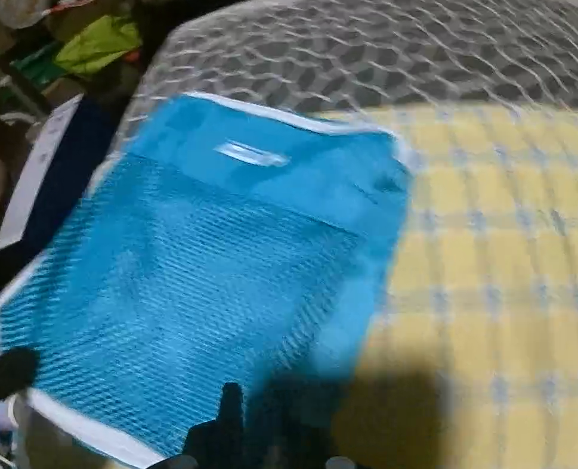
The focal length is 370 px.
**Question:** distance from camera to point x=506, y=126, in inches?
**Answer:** 8.6 inches

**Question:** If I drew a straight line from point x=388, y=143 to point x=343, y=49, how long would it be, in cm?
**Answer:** 14.4 centimetres

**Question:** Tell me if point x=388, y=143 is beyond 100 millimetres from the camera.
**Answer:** yes

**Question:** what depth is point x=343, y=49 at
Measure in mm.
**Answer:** 307 millimetres

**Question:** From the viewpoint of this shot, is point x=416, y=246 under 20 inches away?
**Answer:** yes

